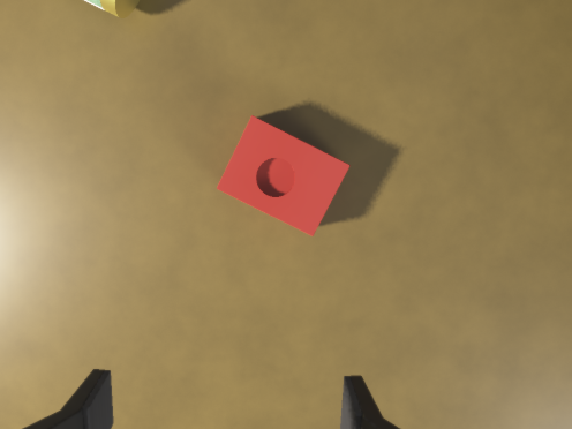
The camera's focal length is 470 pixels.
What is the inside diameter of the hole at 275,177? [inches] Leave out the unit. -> 1.5
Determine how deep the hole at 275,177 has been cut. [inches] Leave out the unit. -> 0.4
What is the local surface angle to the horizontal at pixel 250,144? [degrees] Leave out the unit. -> 0
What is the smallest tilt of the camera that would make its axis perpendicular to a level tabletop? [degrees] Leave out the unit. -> 8
